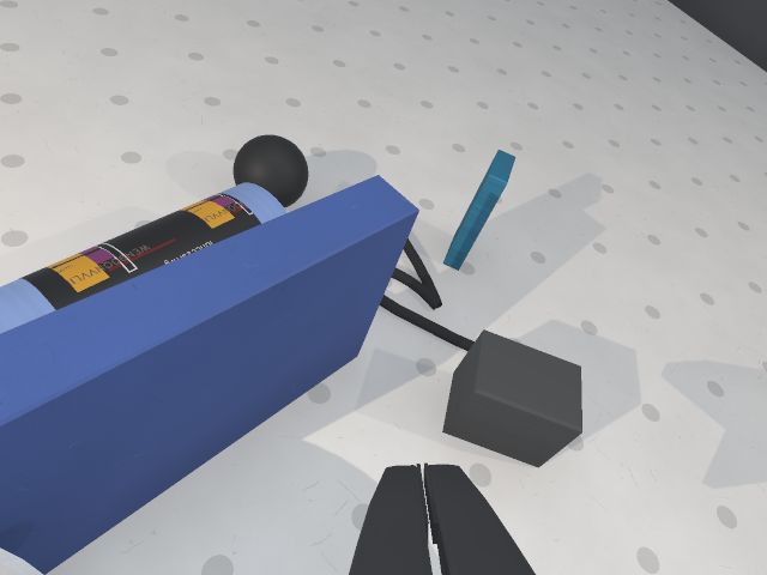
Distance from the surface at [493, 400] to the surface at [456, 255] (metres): 0.118
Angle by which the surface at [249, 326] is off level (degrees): 90
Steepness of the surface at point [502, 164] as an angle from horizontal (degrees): 0
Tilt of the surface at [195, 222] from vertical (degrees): 83
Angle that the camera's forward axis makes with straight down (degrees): 43
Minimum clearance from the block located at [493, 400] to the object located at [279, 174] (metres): 0.131
